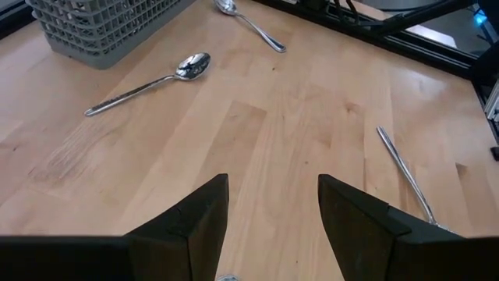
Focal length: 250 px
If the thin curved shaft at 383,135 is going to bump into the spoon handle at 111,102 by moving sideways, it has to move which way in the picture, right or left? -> left
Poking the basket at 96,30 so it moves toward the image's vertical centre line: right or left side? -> left
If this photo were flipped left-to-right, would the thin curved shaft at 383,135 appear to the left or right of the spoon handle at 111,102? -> left
